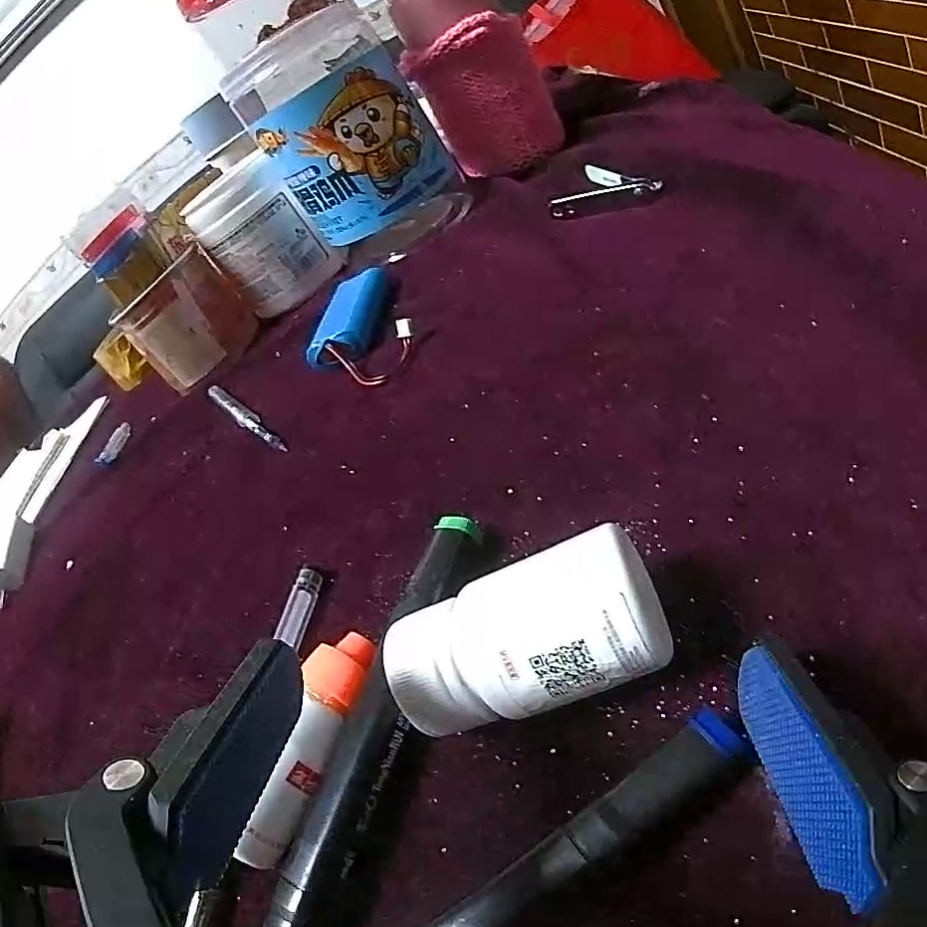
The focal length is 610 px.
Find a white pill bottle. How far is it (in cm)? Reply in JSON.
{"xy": [530, 633], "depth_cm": 11.7}
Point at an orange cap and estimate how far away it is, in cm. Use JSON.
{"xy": [338, 672], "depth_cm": 15.0}
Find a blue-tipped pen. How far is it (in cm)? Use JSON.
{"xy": [560, 838], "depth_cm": 10.1}
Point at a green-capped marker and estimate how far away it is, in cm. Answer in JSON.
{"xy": [371, 748], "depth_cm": 13.6}
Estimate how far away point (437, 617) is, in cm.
13.1
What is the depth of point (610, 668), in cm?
11.4
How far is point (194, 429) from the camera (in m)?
0.34
